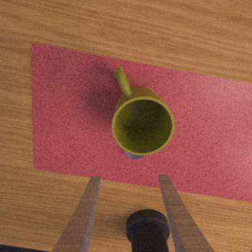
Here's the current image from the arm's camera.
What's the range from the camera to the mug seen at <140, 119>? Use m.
About 0.269 m from the camera.
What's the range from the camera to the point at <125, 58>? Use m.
About 0.243 m from the camera.
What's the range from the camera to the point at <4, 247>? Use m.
About 1.410 m from the camera.
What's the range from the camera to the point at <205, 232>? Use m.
About 0.366 m from the camera.
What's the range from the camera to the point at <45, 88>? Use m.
About 0.257 m from the camera.
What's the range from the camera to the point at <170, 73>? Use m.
About 0.248 m from the camera.
